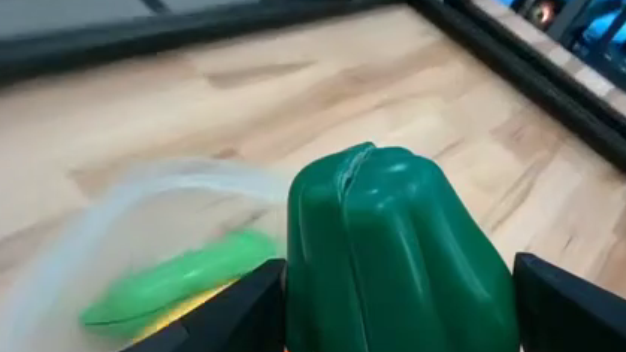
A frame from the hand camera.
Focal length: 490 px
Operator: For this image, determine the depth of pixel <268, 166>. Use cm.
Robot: 31.5 cm.
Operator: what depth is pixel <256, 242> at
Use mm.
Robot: It's about 229 mm away.
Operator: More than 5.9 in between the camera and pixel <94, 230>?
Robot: Yes.
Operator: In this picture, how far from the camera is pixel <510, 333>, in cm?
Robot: Depth: 8.4 cm.
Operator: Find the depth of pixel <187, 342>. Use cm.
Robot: Around 6.8 cm.
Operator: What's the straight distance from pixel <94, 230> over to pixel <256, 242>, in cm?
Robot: I get 6.8 cm.
